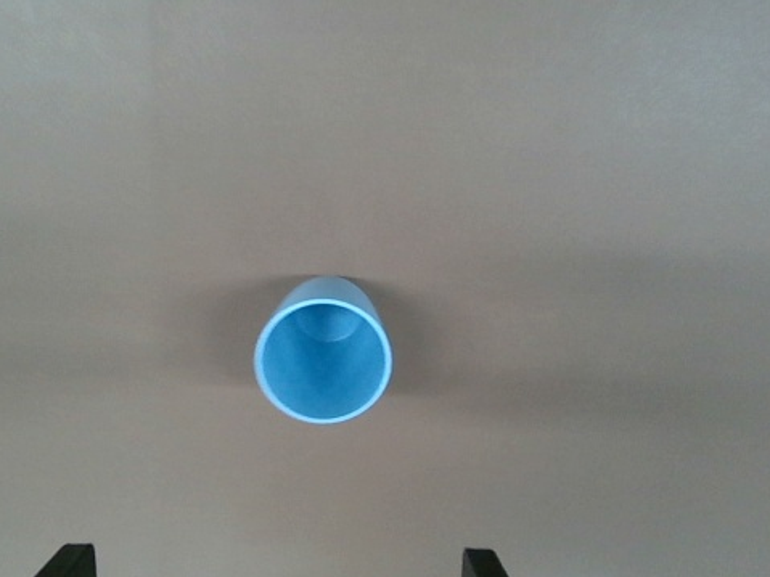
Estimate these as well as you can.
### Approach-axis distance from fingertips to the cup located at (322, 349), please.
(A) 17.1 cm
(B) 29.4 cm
(B) 29.4 cm

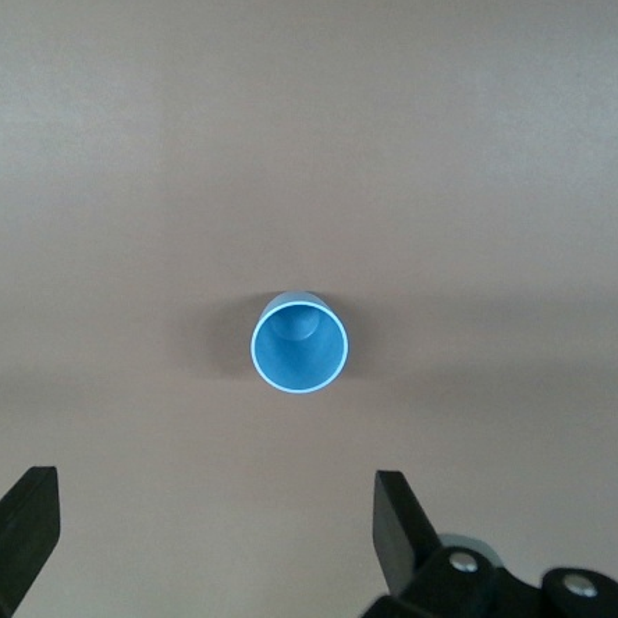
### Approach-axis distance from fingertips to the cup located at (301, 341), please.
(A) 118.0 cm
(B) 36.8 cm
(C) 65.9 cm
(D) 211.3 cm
(B) 36.8 cm

